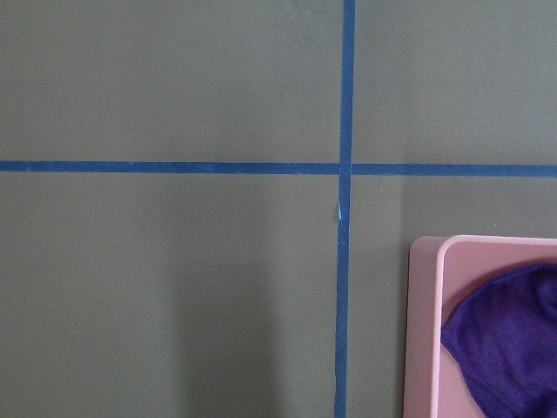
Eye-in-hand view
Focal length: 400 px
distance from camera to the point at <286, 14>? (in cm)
35.3 centimeters
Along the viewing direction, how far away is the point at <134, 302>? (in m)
0.366 meters
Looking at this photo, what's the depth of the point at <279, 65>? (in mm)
354 millimeters
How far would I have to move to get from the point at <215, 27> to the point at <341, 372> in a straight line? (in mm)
325 millimeters
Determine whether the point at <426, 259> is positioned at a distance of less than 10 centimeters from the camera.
no
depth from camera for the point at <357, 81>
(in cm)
35.0 centimeters
